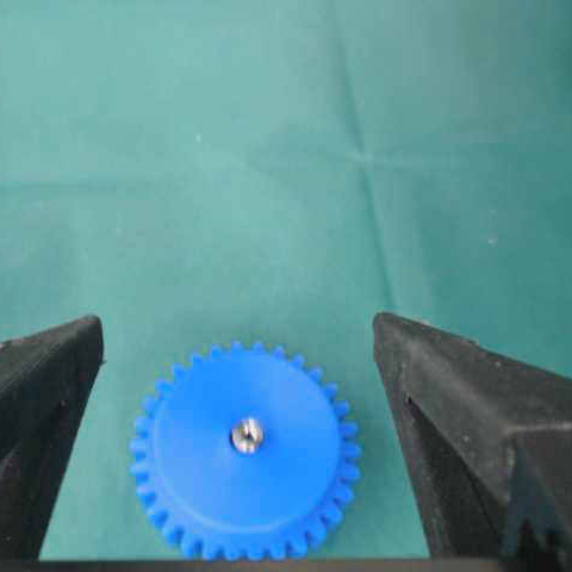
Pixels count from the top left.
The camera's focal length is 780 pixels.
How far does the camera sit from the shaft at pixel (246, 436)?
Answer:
291 mm
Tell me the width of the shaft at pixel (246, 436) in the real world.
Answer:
12 mm
